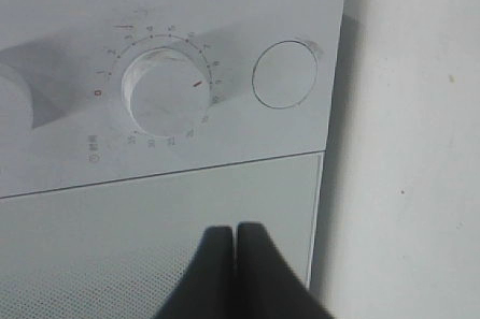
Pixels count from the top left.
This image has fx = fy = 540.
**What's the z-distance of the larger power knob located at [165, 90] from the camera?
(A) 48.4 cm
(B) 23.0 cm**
B

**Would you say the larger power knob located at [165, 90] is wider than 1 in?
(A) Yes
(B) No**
A

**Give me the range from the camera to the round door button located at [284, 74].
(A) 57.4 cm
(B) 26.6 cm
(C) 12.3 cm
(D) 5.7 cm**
B

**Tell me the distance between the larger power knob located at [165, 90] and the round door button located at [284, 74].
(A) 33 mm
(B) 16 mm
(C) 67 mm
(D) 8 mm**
C

